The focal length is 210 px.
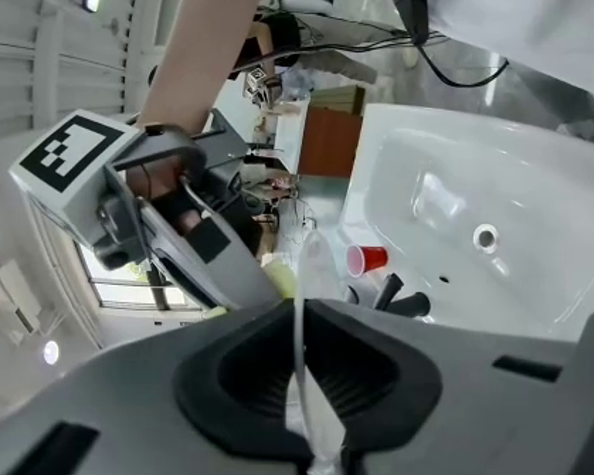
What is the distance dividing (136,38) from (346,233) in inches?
157.42

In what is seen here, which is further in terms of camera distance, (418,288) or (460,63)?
(460,63)

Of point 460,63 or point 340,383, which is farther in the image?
point 460,63

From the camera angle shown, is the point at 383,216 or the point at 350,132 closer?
the point at 383,216

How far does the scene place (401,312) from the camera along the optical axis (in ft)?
1.156

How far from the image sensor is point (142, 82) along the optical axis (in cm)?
228.8

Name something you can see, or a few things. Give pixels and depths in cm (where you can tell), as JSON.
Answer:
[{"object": "white sink", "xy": [542, 193]}, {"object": "red cup", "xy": [366, 260], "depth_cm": 45.1}, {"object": "thin white plate", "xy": [305, 292]}]

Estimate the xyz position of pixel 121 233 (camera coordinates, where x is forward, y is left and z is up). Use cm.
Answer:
(11.2, 10.9, -0.2)

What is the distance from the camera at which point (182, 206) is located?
121 mm

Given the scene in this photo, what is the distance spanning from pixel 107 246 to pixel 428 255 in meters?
0.502

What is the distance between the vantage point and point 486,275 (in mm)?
339

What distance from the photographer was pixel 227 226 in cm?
12.0

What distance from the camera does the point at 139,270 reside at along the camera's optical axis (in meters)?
4.260

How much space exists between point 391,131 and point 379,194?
164 millimetres

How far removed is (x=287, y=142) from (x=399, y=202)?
888 mm

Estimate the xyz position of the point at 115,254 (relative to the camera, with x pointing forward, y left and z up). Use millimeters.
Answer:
(128, 128, -17)

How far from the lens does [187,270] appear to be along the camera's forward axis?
11.6 centimetres

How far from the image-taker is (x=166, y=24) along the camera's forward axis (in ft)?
6.236
